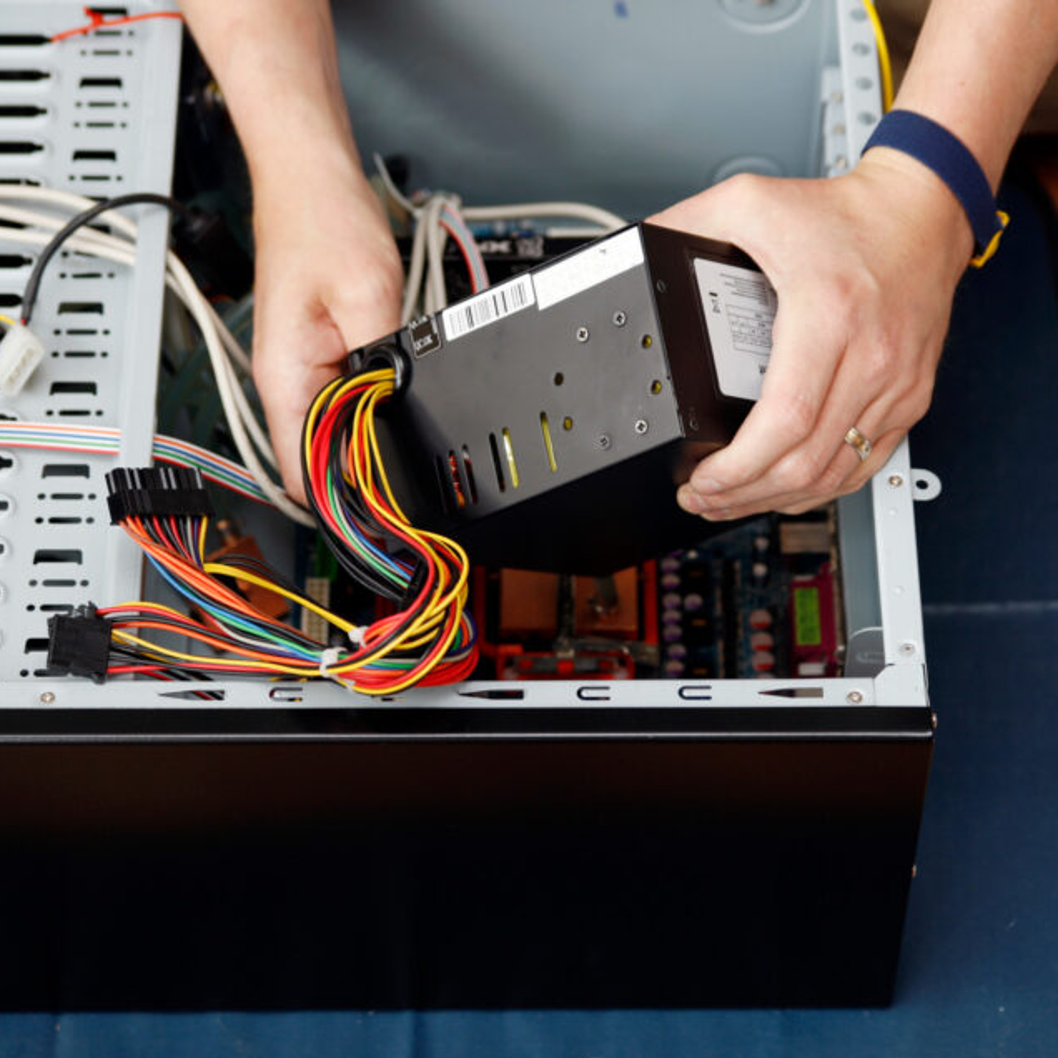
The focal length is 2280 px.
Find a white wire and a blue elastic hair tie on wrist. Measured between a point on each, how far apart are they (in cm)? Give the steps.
White wire: at (110, 252), depth: about 92.9 cm
Blue elastic hair tie on wrist: at (949, 170), depth: about 85.6 cm
Difference in the image plane: about 32.4 cm
Depth difference = 92.9 - 85.6 = 7.3 cm
Straight-line distance = sqrt(difference in the image plane^2 + depth difference^2) = sqrt(32.4^2 + 7.3^2) = 33.2 cm
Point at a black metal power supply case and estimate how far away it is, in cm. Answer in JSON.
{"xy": [578, 398], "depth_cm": 79.6}
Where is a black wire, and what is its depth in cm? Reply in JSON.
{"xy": [74, 230], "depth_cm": 92.0}
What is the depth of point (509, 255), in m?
0.98
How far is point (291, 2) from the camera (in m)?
0.95
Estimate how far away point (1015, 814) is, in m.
0.99
